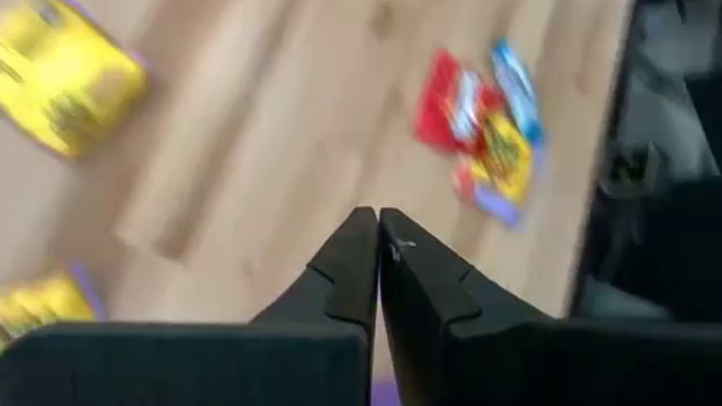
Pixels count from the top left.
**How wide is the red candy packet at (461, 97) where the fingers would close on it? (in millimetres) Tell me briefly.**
Somewhere near 58 mm.

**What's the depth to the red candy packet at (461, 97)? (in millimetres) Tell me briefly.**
Approximately 387 mm.

